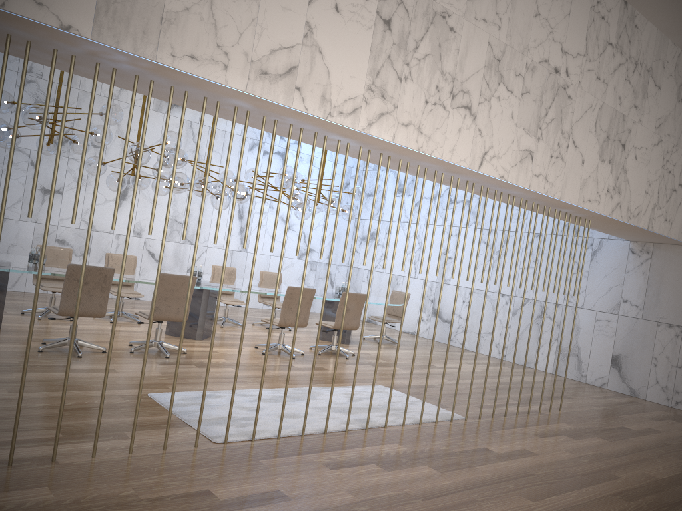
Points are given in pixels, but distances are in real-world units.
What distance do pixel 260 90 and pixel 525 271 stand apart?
843cm

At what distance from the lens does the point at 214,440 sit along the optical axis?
4.41 metres

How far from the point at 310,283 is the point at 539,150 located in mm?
8965

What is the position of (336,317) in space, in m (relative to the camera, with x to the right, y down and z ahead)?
(-0.06, 0.91, 8.76)

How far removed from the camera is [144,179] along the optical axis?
8457mm

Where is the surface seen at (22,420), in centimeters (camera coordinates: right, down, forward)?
(-229, 119, 424)

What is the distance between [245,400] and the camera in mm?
5618

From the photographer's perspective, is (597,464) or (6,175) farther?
(597,464)

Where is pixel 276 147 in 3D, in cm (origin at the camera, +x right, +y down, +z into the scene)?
(-148, -247, 1345)

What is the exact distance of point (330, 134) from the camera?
4.89m

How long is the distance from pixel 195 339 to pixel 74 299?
2329mm

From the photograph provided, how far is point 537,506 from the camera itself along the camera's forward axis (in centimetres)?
415

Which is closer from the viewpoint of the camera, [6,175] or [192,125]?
[6,175]

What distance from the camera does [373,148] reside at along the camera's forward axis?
5.20m

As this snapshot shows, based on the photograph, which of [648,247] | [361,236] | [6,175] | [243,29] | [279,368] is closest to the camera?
[6,175]

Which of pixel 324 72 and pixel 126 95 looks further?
pixel 126 95

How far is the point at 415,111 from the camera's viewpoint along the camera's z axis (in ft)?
16.2

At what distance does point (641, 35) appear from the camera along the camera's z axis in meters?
7.26

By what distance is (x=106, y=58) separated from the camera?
3.63 metres

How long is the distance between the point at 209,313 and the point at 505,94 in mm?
5170

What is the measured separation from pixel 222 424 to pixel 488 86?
3.83m

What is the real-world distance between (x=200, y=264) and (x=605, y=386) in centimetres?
812

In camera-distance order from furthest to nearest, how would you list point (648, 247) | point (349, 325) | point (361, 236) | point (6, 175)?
1. point (361, 236)
2. point (648, 247)
3. point (349, 325)
4. point (6, 175)
